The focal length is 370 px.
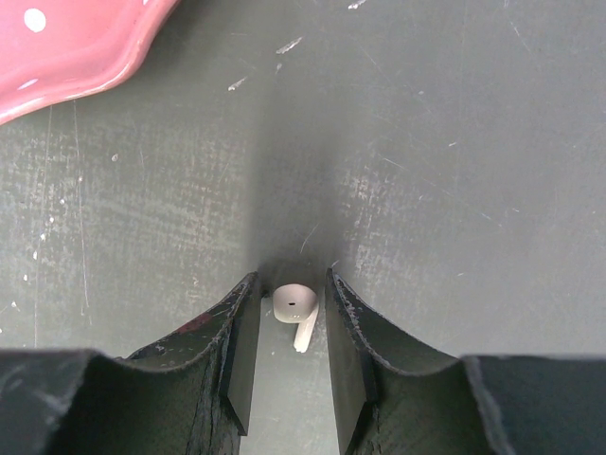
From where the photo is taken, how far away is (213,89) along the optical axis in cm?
13.2

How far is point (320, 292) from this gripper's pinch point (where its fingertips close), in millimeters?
14

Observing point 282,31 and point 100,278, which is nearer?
point 282,31

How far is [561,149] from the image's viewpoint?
142mm

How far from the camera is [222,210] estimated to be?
144 millimetres

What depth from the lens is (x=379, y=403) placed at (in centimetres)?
5.1

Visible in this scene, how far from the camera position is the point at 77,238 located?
14.4cm

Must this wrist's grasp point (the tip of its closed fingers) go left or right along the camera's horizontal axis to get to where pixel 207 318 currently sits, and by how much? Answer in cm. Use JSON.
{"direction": "left", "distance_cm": 2.1}

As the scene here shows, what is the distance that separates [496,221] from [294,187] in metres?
0.083

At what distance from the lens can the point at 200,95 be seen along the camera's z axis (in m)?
0.132

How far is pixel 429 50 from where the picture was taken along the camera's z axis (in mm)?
131

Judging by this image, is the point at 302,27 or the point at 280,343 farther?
the point at 280,343

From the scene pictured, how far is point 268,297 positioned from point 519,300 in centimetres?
10.8

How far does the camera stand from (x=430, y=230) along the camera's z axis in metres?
0.149

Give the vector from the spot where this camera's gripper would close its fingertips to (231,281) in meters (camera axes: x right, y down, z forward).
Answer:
(-0.025, 0.000, 0.002)

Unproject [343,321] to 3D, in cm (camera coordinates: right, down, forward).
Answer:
(1.0, 2.3, 9.5)

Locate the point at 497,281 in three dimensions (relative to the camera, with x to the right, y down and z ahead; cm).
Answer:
(8.3, 2.1, 15.7)

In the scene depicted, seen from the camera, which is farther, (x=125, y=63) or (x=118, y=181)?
(x=118, y=181)

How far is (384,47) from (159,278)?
122mm

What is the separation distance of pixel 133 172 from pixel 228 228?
4.1 centimetres

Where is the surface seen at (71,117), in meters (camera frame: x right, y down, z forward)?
(-0.083, -0.041, 0.132)

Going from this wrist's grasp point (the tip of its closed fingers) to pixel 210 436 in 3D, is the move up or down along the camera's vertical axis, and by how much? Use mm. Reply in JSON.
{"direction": "down", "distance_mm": 17}

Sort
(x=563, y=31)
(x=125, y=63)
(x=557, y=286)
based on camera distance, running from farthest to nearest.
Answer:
(x=557, y=286), (x=563, y=31), (x=125, y=63)

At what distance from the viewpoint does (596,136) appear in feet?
0.465

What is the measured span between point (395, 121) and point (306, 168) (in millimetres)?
37

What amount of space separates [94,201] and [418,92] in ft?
0.420

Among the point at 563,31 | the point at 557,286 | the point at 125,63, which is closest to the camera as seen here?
the point at 125,63
